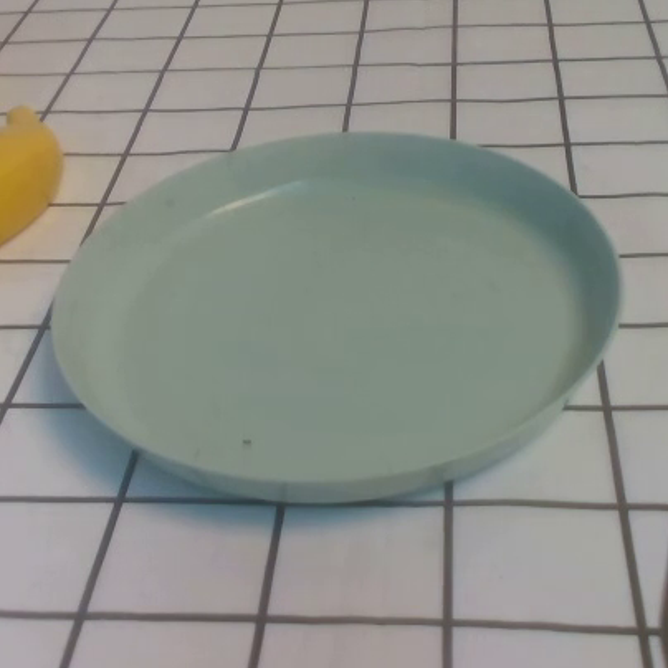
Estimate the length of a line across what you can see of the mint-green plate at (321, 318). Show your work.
Actual size ≈ 19.5 cm
Edge pixels: (53, 328), (616, 307)
Size in the image = √((616 - 53)² + (328 - 307)²) = 563 px
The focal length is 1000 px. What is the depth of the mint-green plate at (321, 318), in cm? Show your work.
Depth = focal length × actual size / size in the image = 1000 × 19.5 / 563 = 34.6 cm
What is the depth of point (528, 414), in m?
0.327
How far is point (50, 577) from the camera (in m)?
0.295
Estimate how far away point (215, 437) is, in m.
0.328
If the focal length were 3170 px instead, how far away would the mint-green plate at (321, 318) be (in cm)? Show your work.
Depth = focal length × actual size / size in the image = 3170 × 19.5 / 563 = 109.8 cm
